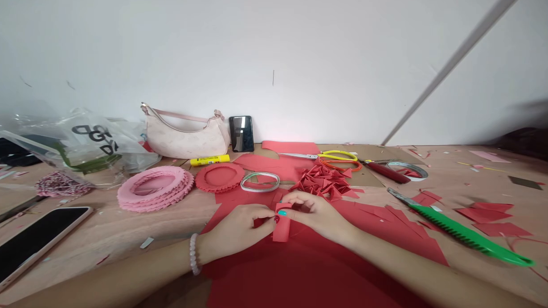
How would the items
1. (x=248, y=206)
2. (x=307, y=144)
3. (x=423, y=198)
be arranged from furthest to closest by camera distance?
(x=307, y=144) → (x=423, y=198) → (x=248, y=206)

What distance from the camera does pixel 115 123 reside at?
0.999 ft

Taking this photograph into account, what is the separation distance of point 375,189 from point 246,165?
32.9cm

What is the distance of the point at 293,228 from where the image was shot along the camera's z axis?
0.850ft

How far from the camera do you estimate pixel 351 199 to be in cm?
33.2

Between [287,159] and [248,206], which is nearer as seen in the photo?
[248,206]

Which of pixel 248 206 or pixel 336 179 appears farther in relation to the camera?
pixel 336 179

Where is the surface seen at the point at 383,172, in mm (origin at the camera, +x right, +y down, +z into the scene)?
(285, 64, 415)

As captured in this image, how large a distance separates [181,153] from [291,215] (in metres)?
0.382

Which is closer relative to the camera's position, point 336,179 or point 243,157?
point 336,179

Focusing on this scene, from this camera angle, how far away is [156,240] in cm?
21.6

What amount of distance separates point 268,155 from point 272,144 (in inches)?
3.46

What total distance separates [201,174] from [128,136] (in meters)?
0.237

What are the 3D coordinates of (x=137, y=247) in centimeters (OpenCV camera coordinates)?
(-22.0, 20.2, 20.3)

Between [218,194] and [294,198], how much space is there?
0.176 m

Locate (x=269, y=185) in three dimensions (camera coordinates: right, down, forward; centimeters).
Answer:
(-1.3, 10.4, 34.8)

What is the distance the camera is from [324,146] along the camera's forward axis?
537mm

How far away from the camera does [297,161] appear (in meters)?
0.436

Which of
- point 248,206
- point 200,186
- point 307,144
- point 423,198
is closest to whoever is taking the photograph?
point 248,206

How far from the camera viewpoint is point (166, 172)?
1.106 feet

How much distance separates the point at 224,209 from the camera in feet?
0.914

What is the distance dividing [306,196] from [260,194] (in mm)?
114

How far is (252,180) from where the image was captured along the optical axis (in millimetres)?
363
